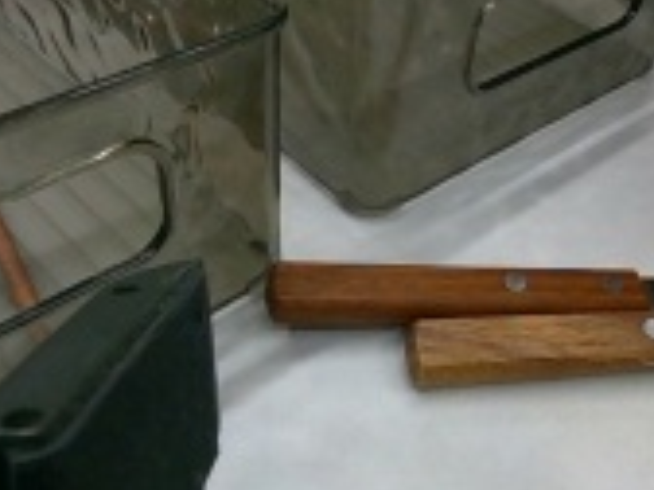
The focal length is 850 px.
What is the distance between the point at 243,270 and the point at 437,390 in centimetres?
5.7

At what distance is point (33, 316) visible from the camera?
178mm

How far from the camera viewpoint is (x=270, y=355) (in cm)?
21.1

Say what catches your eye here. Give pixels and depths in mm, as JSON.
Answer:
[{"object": "wooden-handled knife", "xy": [465, 293], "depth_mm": 210}]

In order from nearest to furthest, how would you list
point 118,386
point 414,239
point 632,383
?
point 118,386
point 632,383
point 414,239

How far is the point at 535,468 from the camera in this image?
0.615ft

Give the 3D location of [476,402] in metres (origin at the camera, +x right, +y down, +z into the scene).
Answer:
(0.036, 0.038, 0.201)

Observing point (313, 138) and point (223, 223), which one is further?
point (313, 138)

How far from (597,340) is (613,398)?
15mm

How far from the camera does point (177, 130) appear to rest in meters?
0.174

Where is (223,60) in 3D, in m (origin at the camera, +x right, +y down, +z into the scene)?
(-0.020, -0.036, 0.171)

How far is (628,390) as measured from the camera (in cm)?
20.3

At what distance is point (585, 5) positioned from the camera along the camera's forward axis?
32.9 cm

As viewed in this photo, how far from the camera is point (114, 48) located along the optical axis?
0.251 meters

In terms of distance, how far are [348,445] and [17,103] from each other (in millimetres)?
160

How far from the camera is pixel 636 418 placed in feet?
0.648

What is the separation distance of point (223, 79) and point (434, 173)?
94 mm

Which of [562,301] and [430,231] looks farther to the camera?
[430,231]
